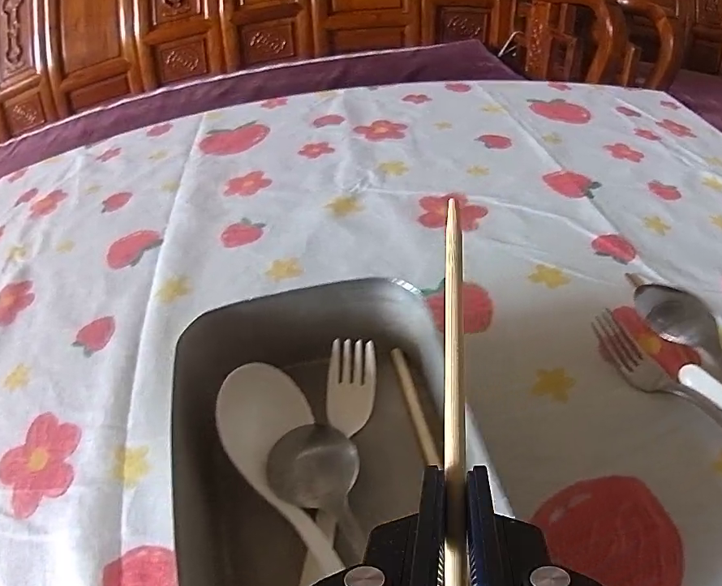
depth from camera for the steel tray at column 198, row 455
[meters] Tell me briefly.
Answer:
The camera is 0.209 meters from the steel tray at column 198, row 455.
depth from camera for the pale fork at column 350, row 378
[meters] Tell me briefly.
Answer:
The camera is 0.252 meters from the pale fork at column 350, row 378.
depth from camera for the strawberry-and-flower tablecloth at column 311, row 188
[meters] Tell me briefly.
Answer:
The camera is 0.422 meters from the strawberry-and-flower tablecloth at column 311, row 188.
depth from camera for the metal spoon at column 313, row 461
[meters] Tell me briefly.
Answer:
The camera is 0.222 meters from the metal spoon at column 313, row 461.
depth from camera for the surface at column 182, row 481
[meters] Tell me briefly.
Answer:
The camera is 0.180 meters from the surface at column 182, row 481.
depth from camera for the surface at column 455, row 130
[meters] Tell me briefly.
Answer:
The camera is 0.498 meters from the surface at column 455, row 130.
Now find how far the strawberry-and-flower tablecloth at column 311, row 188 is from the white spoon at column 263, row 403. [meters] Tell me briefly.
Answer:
Estimated: 0.239 meters.
